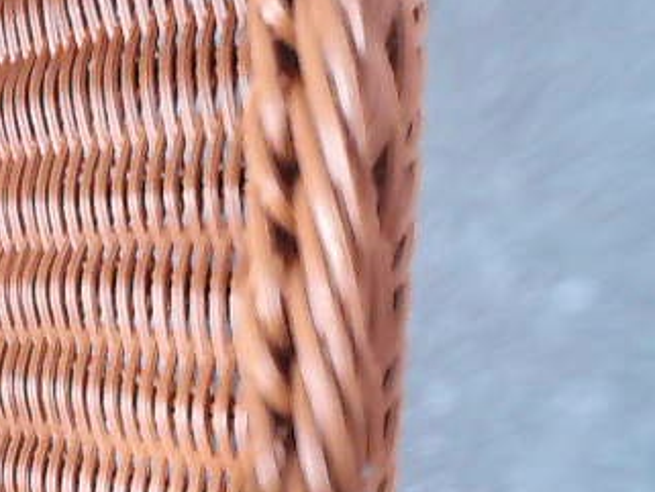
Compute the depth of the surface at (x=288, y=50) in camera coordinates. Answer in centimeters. 10.9 centimeters.
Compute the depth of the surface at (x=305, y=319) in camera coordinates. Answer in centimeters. 10.2 centimeters.
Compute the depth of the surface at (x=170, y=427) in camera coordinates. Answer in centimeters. 18.1 centimeters.
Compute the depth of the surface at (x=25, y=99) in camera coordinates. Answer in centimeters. 22.7 centimeters.
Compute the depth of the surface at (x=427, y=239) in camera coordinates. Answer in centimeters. 32.0 centimeters.
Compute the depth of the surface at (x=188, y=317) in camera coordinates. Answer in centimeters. 18.3 centimeters.
